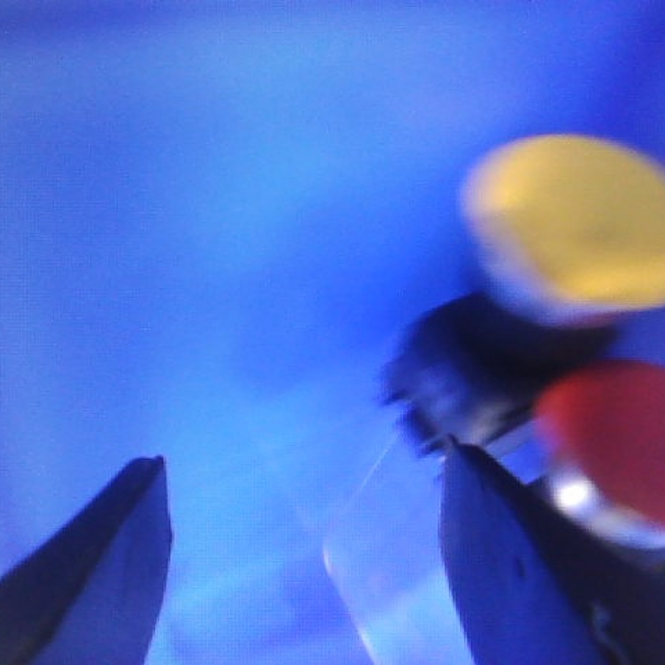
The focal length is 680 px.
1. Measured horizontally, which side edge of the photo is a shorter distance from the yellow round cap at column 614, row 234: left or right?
right
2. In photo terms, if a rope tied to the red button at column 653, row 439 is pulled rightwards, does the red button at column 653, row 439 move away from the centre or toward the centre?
away from the centre
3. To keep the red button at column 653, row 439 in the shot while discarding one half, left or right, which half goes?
left
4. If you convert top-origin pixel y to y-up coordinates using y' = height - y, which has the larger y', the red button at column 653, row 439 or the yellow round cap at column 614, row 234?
the yellow round cap
